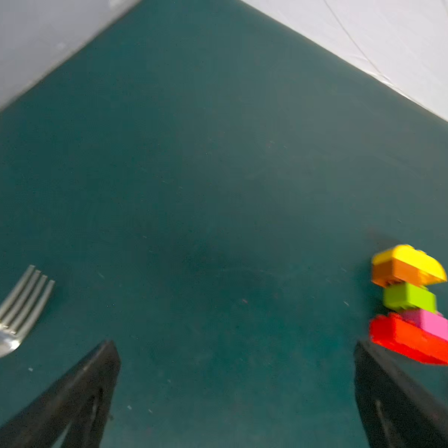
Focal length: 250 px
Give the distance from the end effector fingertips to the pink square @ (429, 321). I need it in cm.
22.1

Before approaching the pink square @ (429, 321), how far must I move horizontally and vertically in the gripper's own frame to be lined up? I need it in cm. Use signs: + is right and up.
(17.3, -9.3)

